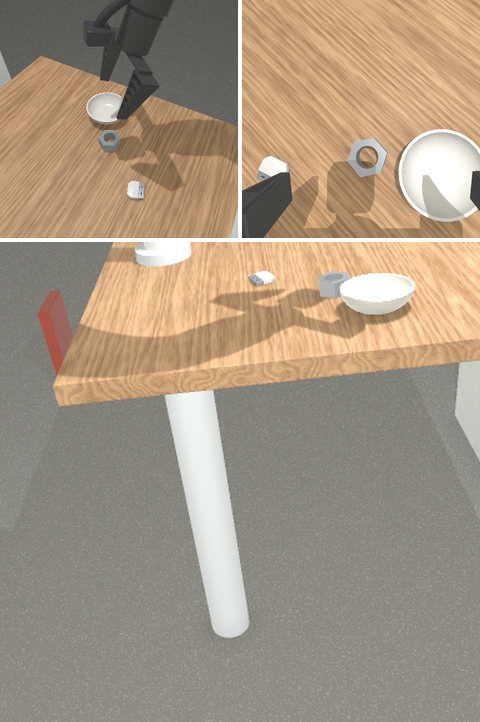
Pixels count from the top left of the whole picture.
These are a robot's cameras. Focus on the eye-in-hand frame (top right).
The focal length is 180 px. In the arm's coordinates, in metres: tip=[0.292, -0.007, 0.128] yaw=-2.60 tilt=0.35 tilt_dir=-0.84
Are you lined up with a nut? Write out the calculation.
Nut: pixel (357, 162)
Where the gripper would land: (388, 167)
Offset right in the image ≈ -0.033 m
Offset up in the image ≈ 0.007 m
Image right, in the arm's axes = (cos(yaw), sin(yaw)) = (cos(-2.60), sin(-2.60)) = (-0.857, -0.516)
Image up, in the arm's axes = (-sin(yaw), cos(yaw)) = (0.516, -0.857)
Move = offset right * image right + offset up * image up = -0.033 * (-0.857, -0.516) + 0.007 * (0.516, -0.857) = (0.032, 0.011) m
Goal = tip + move = (0.292, -0.007) + (0.032, 0.011) = (0.324, 0.004) m
Distance to move = sqrt(0.032^2 + 0.011^2) = 0.034 m
Lined up (within 0.02 m)? 0.034 >= 0.02, so no
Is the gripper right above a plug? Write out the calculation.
Plug: pixel (271, 167)
Where the gripper would land: (388, 167)
Offset right in the image ≈ -0.137 m
Offset up in the image ≈ 0.001 m
Image right, in the arm's axes = (cos(yaw), sin(yaw)) = (cos(-2.60), sin(-2.60)) = (-0.857, -0.516)
Image up, in the arm's axes = (-sin(yaw), cos(yaw)) = (0.516, -0.857)
Move = offset right * image right + offset up * image up = -0.137 * (-0.857, -0.516) + 0.001 * (0.516, -0.857) = (0.118, 0.070) m
Goal = tip + move = (0.292, -0.007) + (0.118, 0.070) = (0.410, 0.063) m
Distance to move = sqrt(0.118^2 + 0.070^2) = 0.137 m
Lined up (within 0.02 m)? 0.137 >= 0.02, so no
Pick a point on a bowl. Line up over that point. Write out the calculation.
Bowl: pixel (441, 174)
Where the gripper would land: (388, 167)
Offset right in the image ≈ 0.060 m
Offset up in the image ≈ -0.008 m
Image right, in the arm's axes = (cos(yaw), sin(yaw)) = (cos(-2.60), sin(-2.60)) = (-0.857, -0.516)
Image up, in the arm's axes = (-sin(yaw), cos(yaw)) = (0.516, -0.857)
Move = offset right * image right + offset up * image up = 0.060 * (-0.857, -0.516) + (-0.008) * (0.516, -0.857) = (-0.056, -0.024) m
Goal = tip + move = (0.292, -0.007) + (-0.056, -0.024) = (0.236, -0.031) m
Distance to move = sqrt((-0.056)^2 + (-0.024)^2) = 0.061 m
Already lined up (within 0.02 m)? 0.061 >= 0.02, so no
